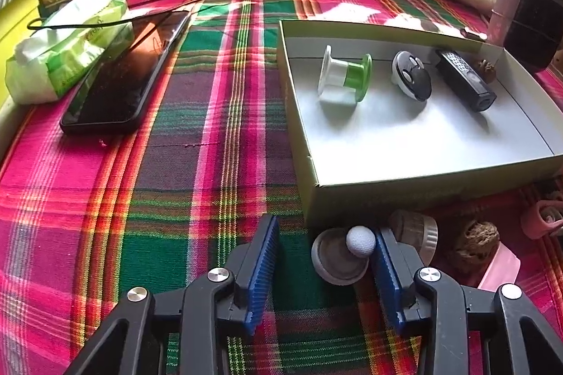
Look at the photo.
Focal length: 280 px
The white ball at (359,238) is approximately 12 mm in width.
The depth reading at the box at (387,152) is 168 mm.
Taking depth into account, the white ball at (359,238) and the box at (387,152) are 78 mm apart.
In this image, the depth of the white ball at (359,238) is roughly 102 mm.
